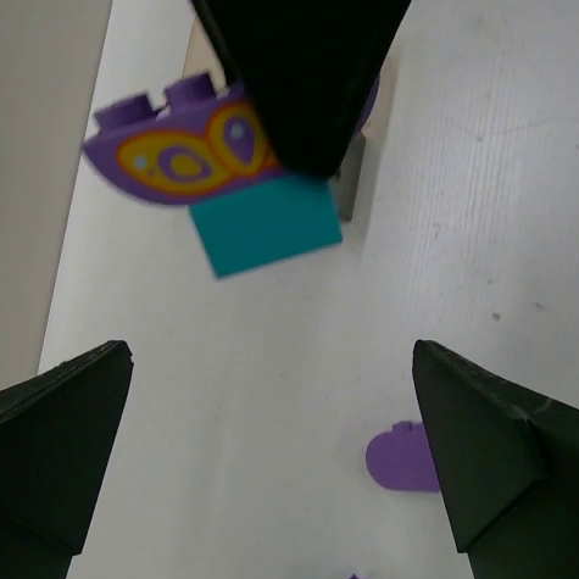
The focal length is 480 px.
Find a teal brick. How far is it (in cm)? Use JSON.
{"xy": [265, 235], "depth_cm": 11.1}
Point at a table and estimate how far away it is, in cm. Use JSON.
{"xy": [515, 183], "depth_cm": 32.9}
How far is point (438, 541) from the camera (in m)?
0.33
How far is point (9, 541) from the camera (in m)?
0.09
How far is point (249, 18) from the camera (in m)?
0.08
